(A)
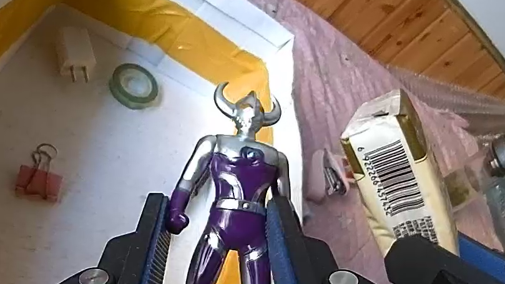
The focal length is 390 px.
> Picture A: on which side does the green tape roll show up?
left
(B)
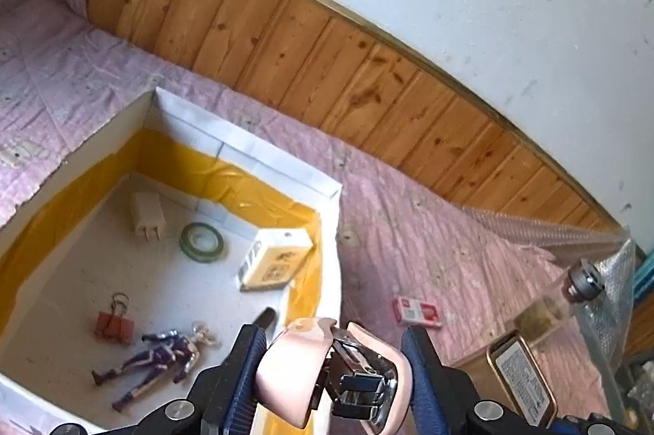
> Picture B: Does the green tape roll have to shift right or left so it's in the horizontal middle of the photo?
right
